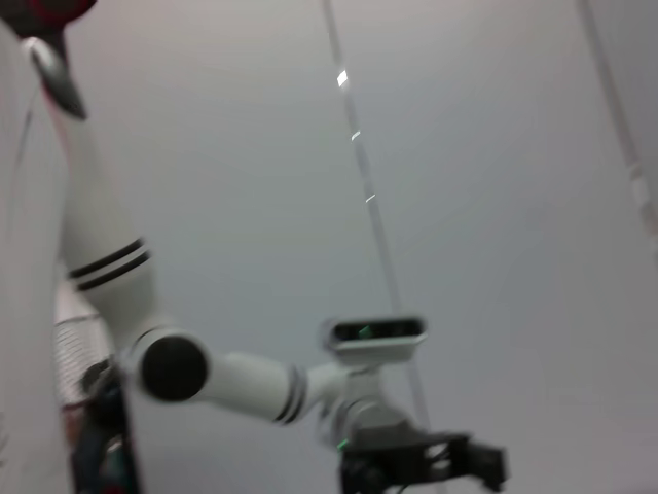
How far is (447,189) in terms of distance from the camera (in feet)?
2.999

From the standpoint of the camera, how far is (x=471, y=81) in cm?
93.2

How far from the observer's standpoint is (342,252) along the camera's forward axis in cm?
88.9

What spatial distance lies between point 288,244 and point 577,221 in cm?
41.9

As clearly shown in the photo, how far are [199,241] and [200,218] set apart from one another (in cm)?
3.2

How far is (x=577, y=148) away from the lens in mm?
919

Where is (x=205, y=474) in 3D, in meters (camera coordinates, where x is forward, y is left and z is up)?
(0.825, 0.172, -0.298)

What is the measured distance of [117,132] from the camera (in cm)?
88.7

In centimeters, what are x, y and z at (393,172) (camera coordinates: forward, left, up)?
(91.5, -8.4, 11.2)

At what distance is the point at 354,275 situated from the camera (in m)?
0.886

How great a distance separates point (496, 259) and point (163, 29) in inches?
23.21

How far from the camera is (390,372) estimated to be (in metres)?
0.876

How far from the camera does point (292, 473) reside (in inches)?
32.73

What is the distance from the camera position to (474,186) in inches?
36.04

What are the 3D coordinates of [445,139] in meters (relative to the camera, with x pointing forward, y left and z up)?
(0.923, -0.162, 0.161)

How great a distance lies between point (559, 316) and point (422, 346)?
0.201 m

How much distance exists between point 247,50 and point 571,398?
68.3 centimetres

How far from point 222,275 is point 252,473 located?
268mm
